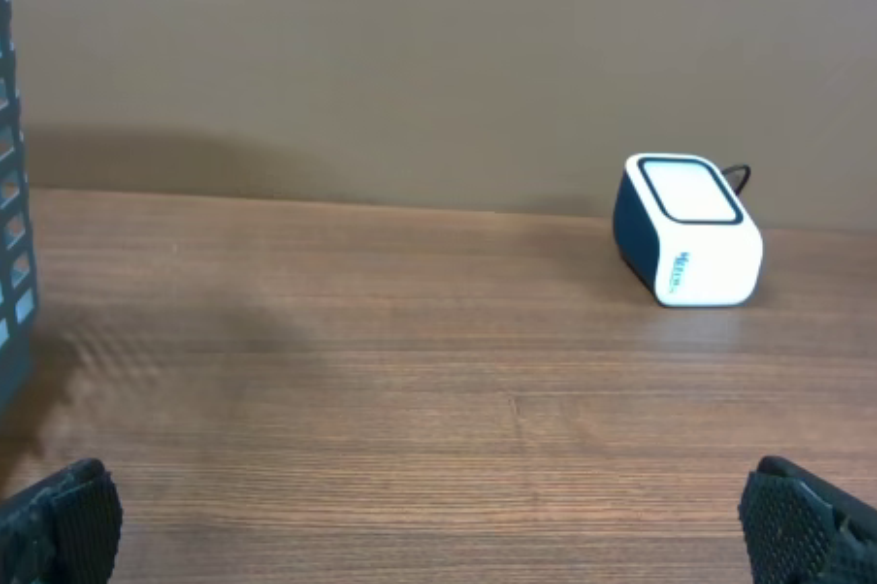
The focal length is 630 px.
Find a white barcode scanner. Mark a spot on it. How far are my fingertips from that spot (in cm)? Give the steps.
Where the fingertips would meet: pixel (427, 492), depth ≈ 9.5 cm
White barcode scanner: pixel (685, 229), depth ≈ 48.0 cm
Ahead = object depth - fingertip depth = 48.0 - 9.5 = 38.5 cm
Right of the fingertips ≈ 19.3 cm
Down from the fingertips ≈ -6.4 cm
Straight-line distance = √(ahead² + right² + down²) = √(38.5² + 19.3² + (-6.4)²) = 43.5 cm
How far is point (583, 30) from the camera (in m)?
0.56
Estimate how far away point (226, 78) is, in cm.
56.0
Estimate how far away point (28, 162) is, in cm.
58.4
